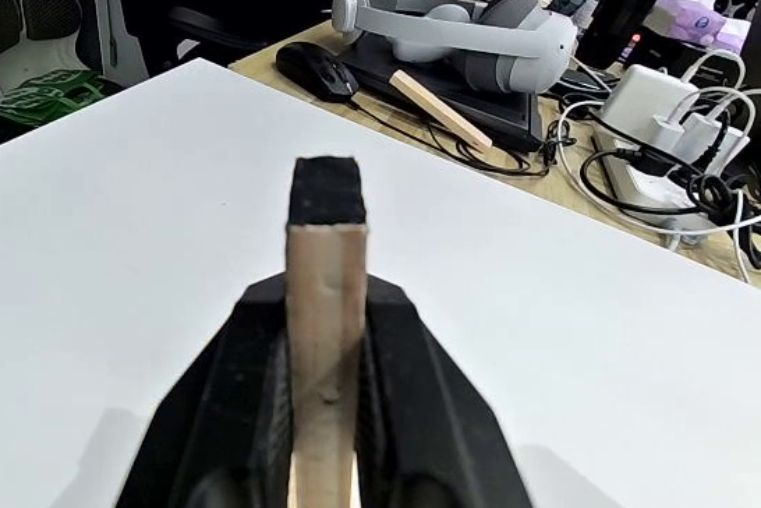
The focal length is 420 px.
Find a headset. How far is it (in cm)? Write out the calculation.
Location: (510, 45)
Opposite edges: (336, 30), (574, 42)
Size in pixels = √((574 - 336)² + (42 - 30)²) = 238 px
Real size ≈ 29.3 cm
Distance from the camera = focal length × real size / size in pixels = 420 × 29.3 / 238 = 51.7 cm
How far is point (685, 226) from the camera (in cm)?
43.8
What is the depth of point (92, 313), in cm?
22.3
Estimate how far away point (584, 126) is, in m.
0.616
